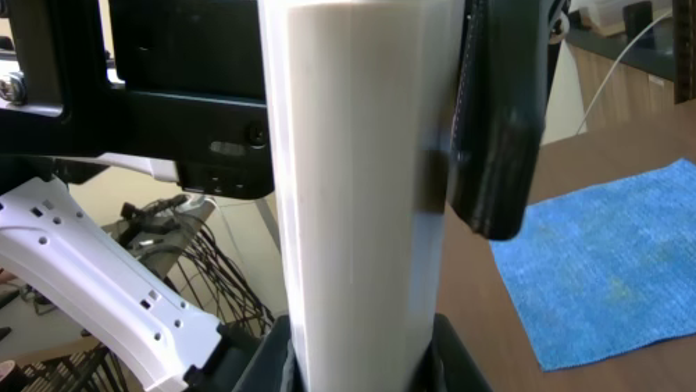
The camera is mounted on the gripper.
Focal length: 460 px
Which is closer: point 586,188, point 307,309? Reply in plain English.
Of point 586,188 and point 307,309, the one in front from the camera's view is point 307,309.
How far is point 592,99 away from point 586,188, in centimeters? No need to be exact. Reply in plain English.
As the crow flies, point 592,99 to point 586,188 is 90 centimeters.
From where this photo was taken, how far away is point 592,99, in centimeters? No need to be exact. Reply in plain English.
The range from the camera to point 592,99 is 142 centimeters.
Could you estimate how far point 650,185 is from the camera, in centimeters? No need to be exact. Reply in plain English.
From the viewpoint of this photo, point 650,185 is 63 centimeters away.
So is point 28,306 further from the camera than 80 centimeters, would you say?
yes
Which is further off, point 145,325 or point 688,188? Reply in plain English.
Of point 145,325 and point 688,188, the camera is farther from point 688,188.
